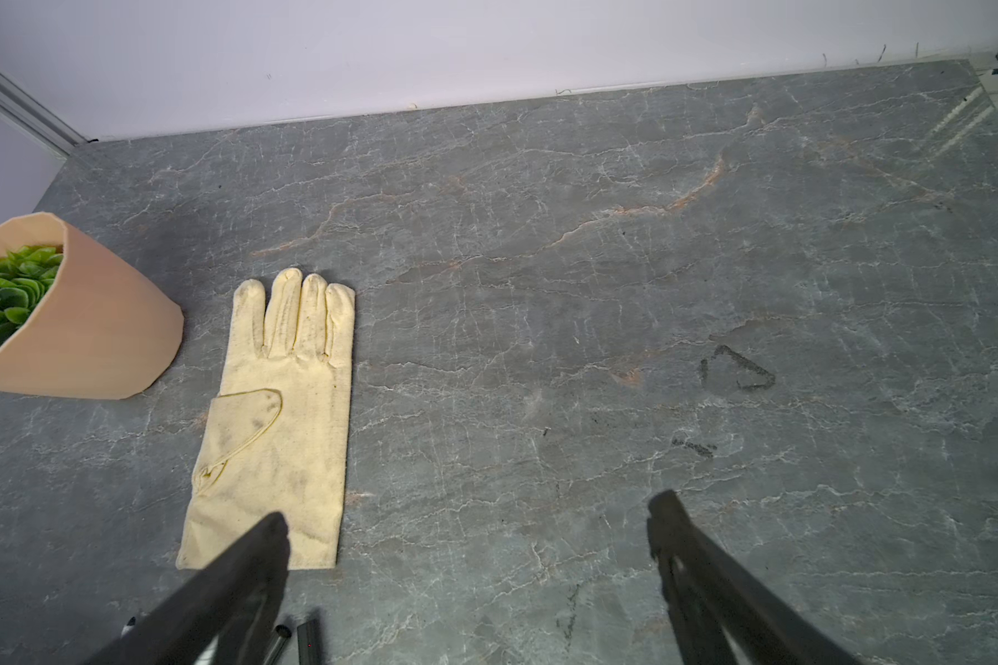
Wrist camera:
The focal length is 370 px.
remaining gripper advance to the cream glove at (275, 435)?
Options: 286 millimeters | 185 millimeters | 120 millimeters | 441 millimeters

185 millimeters

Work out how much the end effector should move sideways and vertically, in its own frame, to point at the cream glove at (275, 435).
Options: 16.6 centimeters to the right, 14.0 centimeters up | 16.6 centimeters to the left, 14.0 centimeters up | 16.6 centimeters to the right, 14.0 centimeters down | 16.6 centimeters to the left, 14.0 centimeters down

16.6 centimeters to the left, 14.0 centimeters down

